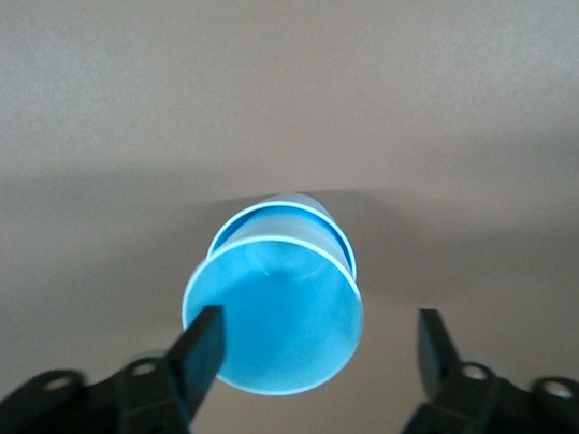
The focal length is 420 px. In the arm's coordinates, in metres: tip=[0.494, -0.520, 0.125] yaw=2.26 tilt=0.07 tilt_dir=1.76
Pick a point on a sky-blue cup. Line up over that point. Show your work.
Sky-blue cup: pixel (277, 268)
Where the gripper would land: (321, 257)
Error right in the picture ~ -0.028 m
Error up in the picture ~ -0.008 m
Picture right, in the arm's axes = (cos(yaw), sin(yaw)) = (cos(2.26), sin(2.26)) = (-0.636, 0.772)
Picture up, in the arm's axes = (-sin(yaw), cos(yaw)) = (-0.772, -0.636)
Move = error right * picture right + error up * picture up = -0.028 * (-0.636, 0.772) + (-0.008) * (-0.772, -0.636) = (0.024, -0.017) m
Goal = tip + move = (0.494, -0.520) + (0.024, -0.017) = (0.518, -0.537) m
Length of the move = sqrt(0.024**2 + (-0.017)**2) = 0.029 m
Already lined up (within 0.02 m)? 0.029 >= 0.02, so no
